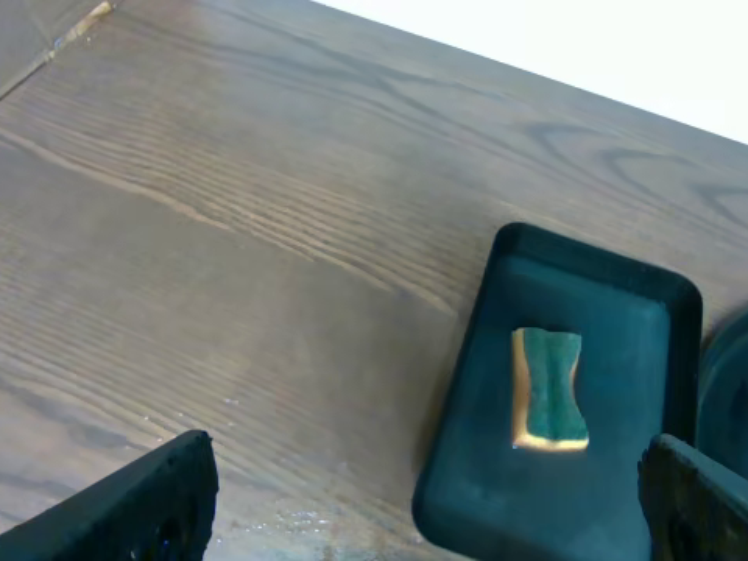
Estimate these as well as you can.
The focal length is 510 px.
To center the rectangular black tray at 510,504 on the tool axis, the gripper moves 5.9 centimetres to the right and 23.8 centimetres down.
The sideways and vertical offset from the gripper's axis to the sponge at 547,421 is 8.7 centimetres to the right and 18.6 centimetres down.
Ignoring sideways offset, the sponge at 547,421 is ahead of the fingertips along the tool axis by 22.1 centimetres.
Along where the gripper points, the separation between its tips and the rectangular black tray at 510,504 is 19.0 centimetres.
